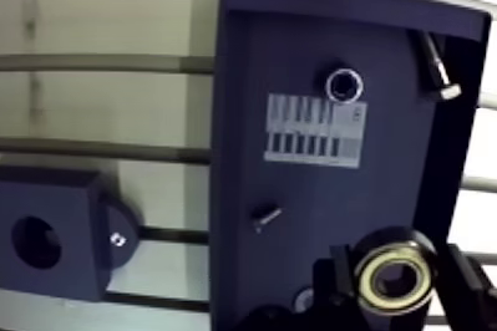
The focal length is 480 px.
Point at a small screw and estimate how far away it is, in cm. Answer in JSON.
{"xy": [269, 217], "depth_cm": 25.8}
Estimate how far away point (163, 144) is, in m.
0.250
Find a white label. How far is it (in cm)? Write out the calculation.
Pixel: (309, 128)
Endpoints: (266, 126), (364, 135)
Span in pixels = √((364 - 266)² + (135 - 126)²) = 98 px
Actual span ≈ 5.1 cm
Depth = focal length · actual span / span in pixels = 480 · 5.1 / 98 = 25.0 cm
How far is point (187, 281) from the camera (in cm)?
28.8
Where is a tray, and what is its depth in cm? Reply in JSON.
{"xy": [283, 54], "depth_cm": 22.7}
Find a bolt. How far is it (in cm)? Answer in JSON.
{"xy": [436, 69], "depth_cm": 22.2}
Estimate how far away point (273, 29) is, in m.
0.221
